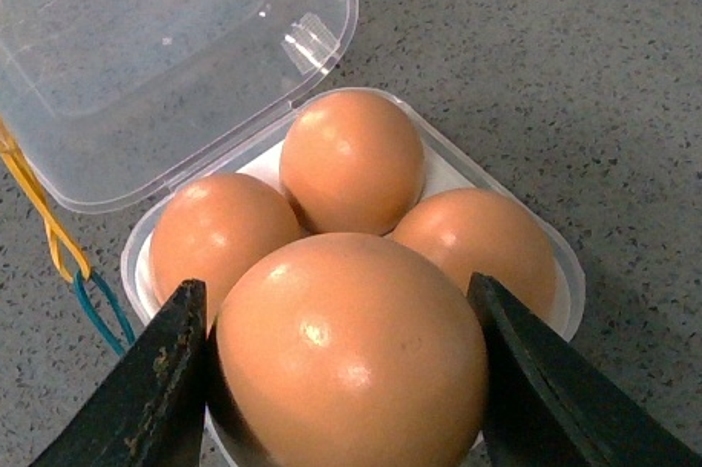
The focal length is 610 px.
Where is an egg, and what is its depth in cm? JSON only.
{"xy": [350, 391], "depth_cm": 7.6}
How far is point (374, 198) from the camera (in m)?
0.160
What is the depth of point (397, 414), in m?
0.076
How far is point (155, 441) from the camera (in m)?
0.067
